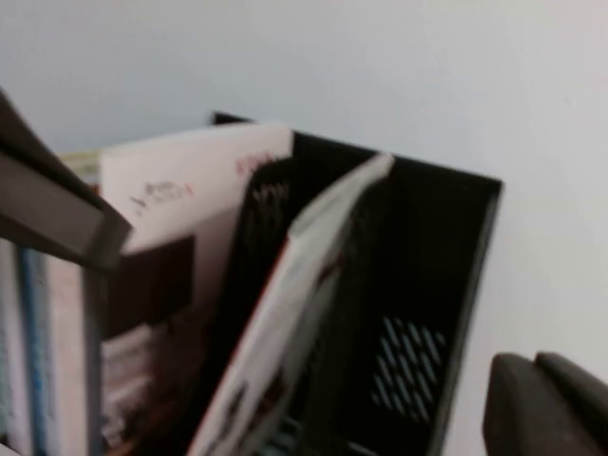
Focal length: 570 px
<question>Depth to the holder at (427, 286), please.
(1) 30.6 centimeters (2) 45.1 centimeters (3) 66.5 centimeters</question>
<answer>2</answer>
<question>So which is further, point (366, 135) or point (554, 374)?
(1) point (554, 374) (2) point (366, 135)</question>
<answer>2</answer>
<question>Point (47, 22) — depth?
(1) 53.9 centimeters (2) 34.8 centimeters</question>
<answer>1</answer>
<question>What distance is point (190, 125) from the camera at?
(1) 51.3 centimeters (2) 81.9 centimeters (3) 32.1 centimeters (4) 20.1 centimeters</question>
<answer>1</answer>
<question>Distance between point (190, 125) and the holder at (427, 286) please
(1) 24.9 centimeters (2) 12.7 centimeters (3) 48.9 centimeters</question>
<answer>1</answer>
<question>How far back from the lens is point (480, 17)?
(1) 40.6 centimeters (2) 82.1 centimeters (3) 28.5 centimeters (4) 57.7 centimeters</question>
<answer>1</answer>
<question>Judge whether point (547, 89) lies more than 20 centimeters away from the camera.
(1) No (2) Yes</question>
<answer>2</answer>
